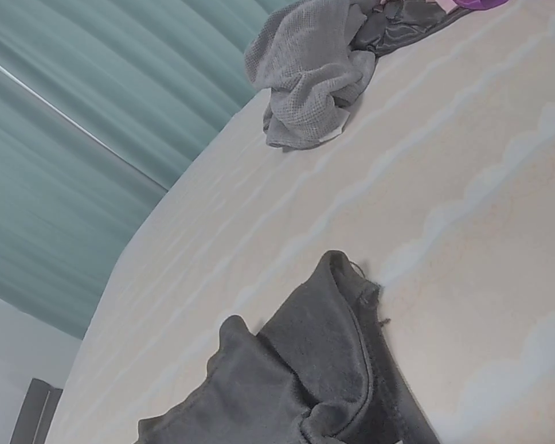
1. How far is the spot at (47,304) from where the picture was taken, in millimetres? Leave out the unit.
1941
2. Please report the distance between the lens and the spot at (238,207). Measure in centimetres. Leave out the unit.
36
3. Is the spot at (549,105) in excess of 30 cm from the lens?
No.
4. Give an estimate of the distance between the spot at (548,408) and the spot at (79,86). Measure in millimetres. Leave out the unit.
1800
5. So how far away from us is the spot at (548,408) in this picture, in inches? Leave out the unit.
2
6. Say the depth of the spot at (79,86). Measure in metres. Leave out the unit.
1.31
